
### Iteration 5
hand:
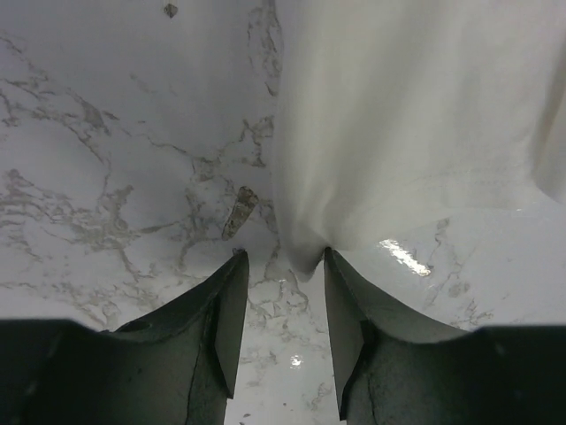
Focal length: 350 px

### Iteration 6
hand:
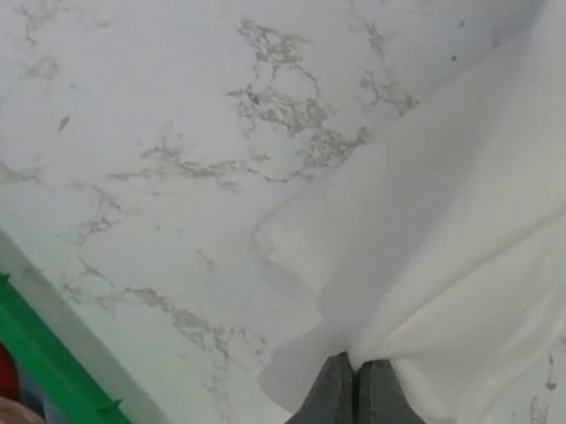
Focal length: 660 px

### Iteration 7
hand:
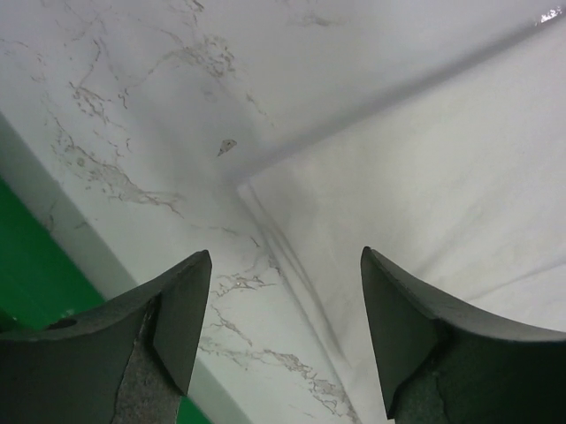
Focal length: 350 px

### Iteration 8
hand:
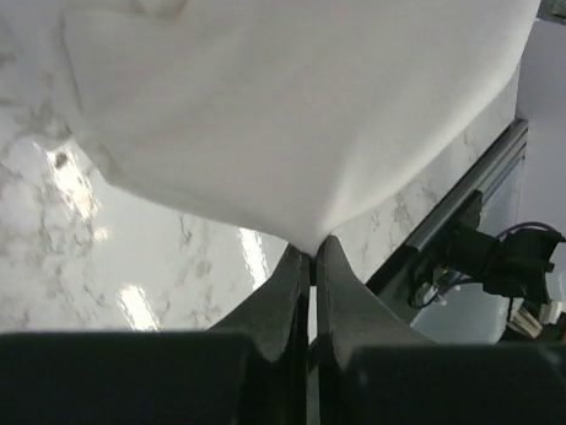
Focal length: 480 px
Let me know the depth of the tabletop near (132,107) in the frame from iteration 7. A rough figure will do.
0.17 metres
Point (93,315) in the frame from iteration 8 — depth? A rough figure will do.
0.28 metres
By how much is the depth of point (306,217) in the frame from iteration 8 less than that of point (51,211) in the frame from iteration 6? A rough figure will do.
0.36 metres
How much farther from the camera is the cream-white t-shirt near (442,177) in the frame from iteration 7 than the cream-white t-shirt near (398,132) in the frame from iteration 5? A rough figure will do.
0.07 metres
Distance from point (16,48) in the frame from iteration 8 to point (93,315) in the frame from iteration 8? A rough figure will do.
0.15 metres
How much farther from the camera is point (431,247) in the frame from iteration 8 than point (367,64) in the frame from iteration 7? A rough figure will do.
0.44 metres
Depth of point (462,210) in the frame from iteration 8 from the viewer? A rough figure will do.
0.66 metres
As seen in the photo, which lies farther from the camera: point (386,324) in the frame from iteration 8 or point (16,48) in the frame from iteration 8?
point (16,48) in the frame from iteration 8
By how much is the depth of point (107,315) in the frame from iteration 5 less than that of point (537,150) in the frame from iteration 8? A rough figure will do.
0.66 metres
